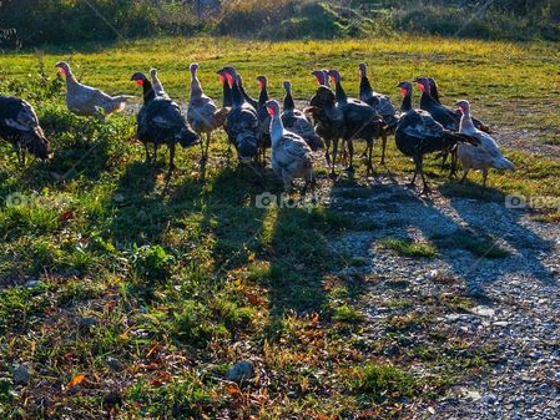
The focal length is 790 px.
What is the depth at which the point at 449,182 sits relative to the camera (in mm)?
9942

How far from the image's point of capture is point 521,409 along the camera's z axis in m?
4.94

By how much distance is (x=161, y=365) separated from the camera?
5.33m

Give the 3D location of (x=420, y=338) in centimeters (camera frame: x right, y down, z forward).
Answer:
(106, 97, 589)

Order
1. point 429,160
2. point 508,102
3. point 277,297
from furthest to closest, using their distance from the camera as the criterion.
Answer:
point 508,102
point 429,160
point 277,297

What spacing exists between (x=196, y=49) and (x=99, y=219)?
1902 cm

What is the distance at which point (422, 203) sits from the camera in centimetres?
913

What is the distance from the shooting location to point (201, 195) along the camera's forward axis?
905 cm

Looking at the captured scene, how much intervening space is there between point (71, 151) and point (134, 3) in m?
22.9

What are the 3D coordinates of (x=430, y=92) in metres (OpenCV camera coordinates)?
(2.08, -1.60, 11.09)

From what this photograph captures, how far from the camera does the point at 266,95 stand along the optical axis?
35.4 feet

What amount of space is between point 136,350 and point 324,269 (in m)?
2.25

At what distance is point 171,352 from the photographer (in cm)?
553

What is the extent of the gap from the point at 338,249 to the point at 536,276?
5.99ft

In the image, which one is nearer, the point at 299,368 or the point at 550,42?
the point at 299,368

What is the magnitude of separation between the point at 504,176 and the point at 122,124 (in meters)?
5.13

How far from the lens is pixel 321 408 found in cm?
498

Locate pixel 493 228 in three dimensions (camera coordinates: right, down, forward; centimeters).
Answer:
(222, 21, 827)

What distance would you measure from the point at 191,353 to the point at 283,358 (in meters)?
0.67

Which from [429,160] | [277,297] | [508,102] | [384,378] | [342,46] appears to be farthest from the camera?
[342,46]

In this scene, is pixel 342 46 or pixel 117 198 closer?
pixel 117 198

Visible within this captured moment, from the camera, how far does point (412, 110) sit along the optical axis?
978 centimetres
